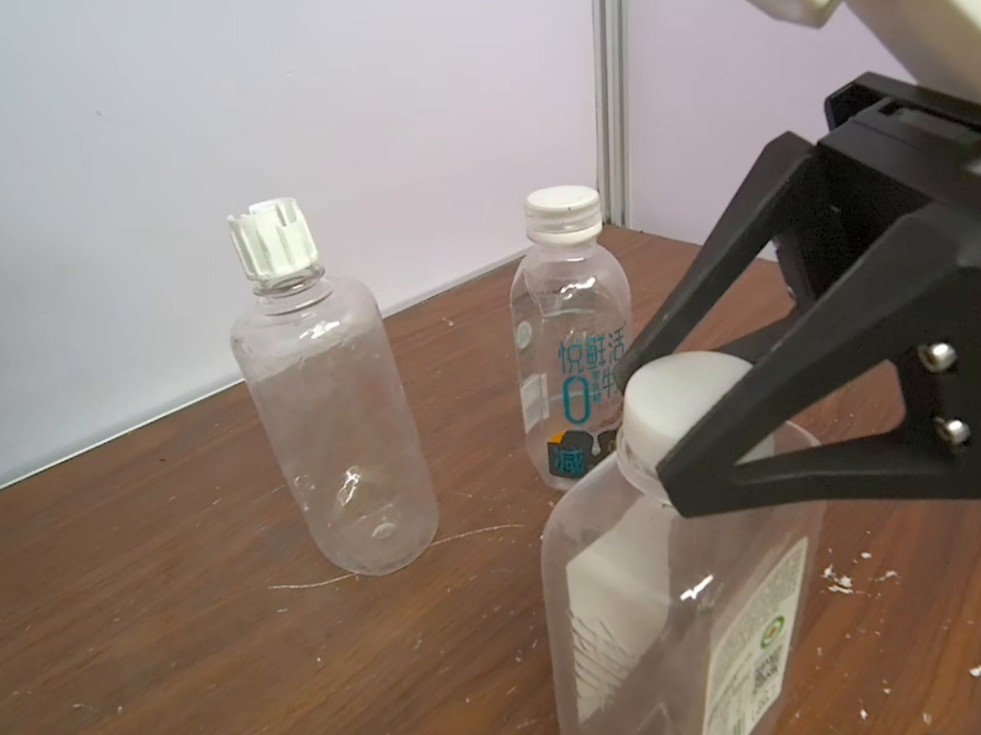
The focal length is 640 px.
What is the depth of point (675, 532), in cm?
17.0
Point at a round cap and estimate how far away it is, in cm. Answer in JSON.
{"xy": [676, 385], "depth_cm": 16.9}
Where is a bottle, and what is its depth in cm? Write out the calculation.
Pixel: (313, 349)
Edge pixels: (254, 206), (402, 566)
Span in pixels = √((402 - 254)² + (566 - 206)²) = 389 px
Real span ≈ 18.7 cm
Distance from the camera = focal length · real span / span in pixels = 640 · 18.7 / 389 = 30.8 cm
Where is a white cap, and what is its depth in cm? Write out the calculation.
Pixel: (275, 245)
Edge pixels: (238, 253), (307, 226)
Span in pixels = √((307 - 238)² + (253 - 226)²) = 74 px
Real span ≈ 3.2 cm
Distance from the camera = focal length · real span / span in pixels = 640 · 3.2 / 74 = 27.7 cm
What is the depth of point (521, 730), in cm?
27.5
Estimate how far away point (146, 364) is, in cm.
52.0
